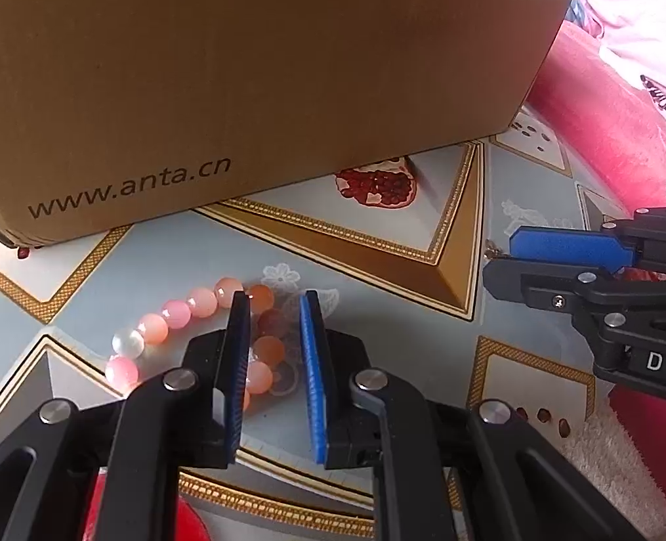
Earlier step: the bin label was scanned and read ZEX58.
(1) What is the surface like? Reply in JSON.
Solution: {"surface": "patterned covering", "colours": ["grey", "white", "gold"]}
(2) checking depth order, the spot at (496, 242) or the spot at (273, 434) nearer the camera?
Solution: The spot at (273, 434)
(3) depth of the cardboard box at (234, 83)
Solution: Roughly 10.3 centimeters
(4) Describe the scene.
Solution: A black gripper with blue pads reaches toward a beaded bracelet in pink, orange and clear tones on a patterned surface. A brown box stands behind it, and another black and blue gripper is at the right. Pink fabric is visible along the right side.
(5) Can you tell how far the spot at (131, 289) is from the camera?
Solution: Roughly 12.6 centimeters
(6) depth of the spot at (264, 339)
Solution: Roughly 12.5 centimeters
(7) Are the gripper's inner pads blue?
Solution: Yes, they are blue.
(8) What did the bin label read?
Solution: The bin label read ZEX58.
